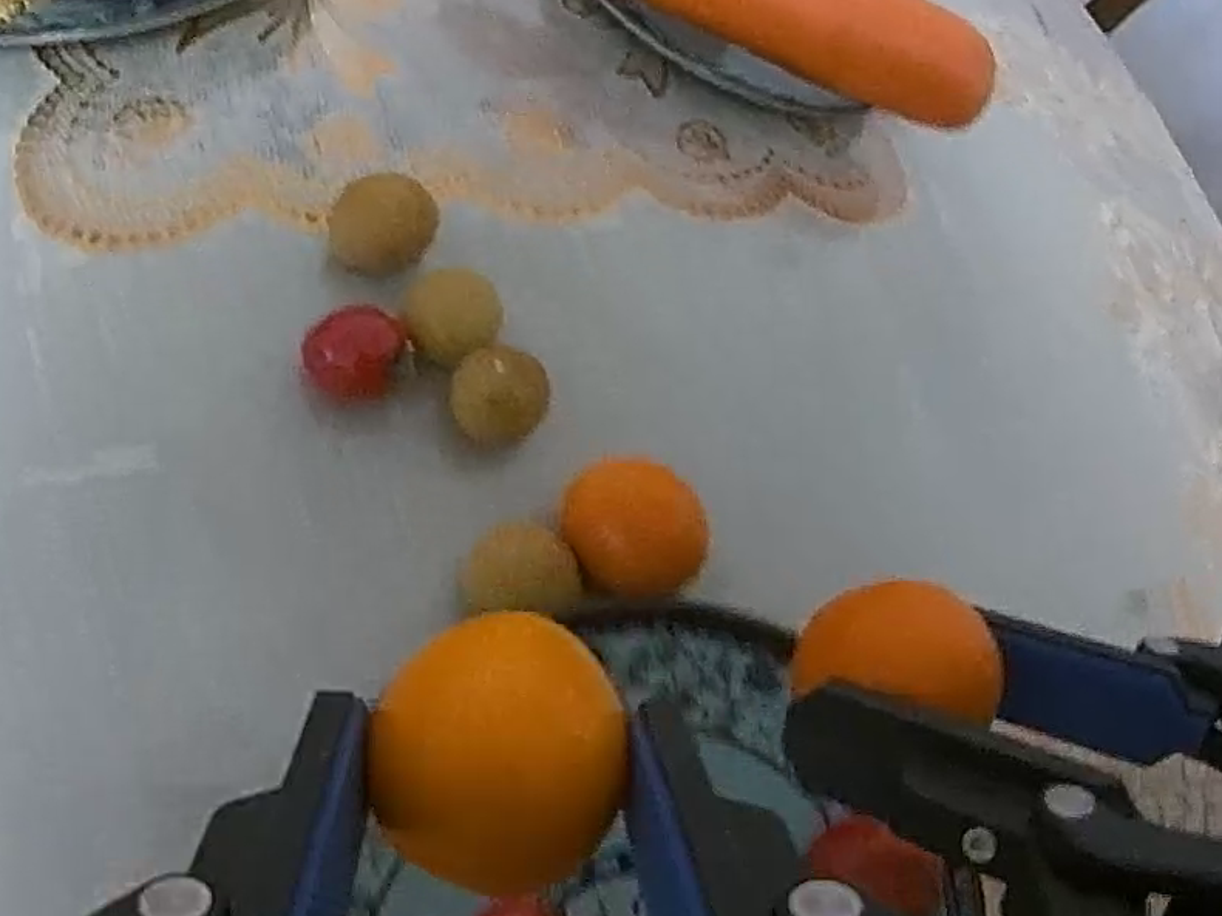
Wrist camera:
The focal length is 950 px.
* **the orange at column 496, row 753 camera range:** 4 in.
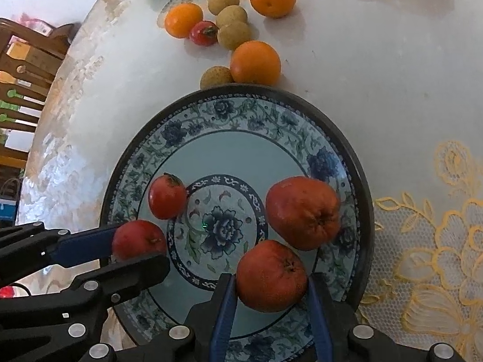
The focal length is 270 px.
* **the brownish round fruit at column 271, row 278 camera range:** 4 in.
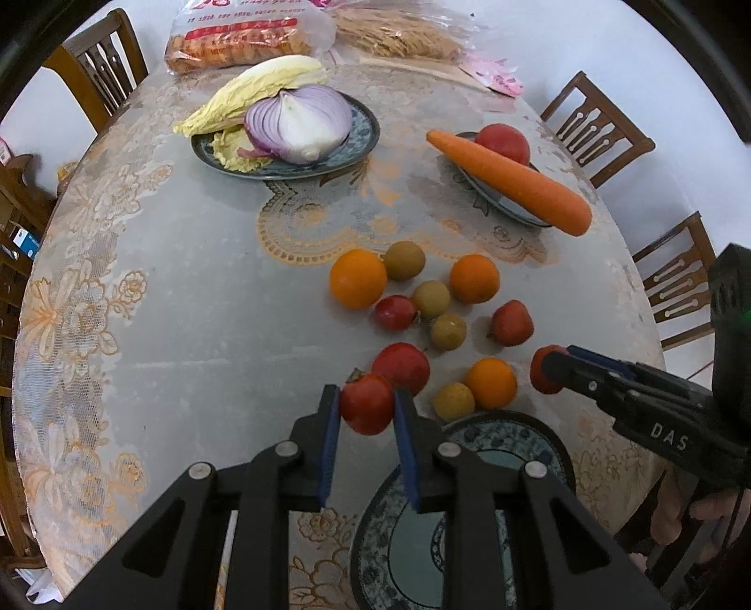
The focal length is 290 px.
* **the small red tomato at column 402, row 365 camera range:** 6 in.
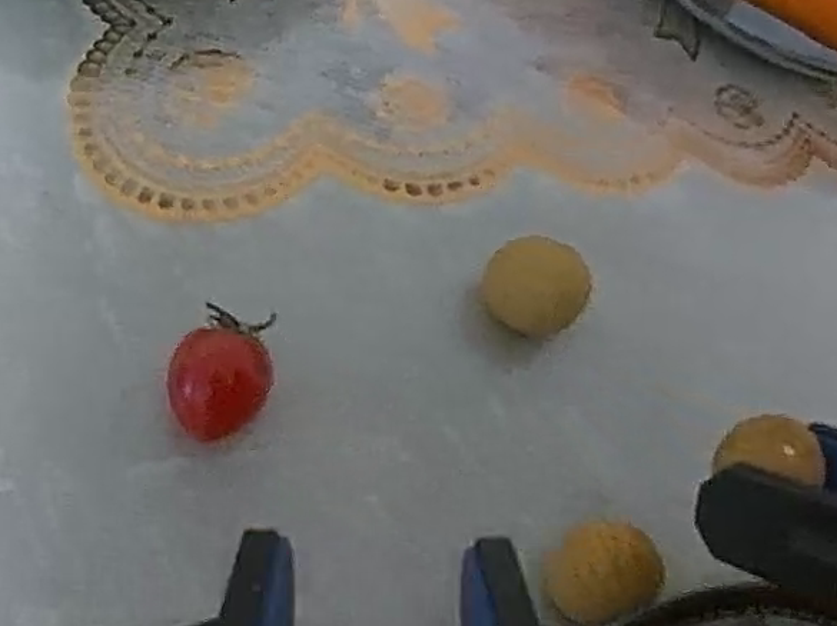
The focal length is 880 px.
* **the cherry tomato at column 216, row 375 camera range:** 7 in.
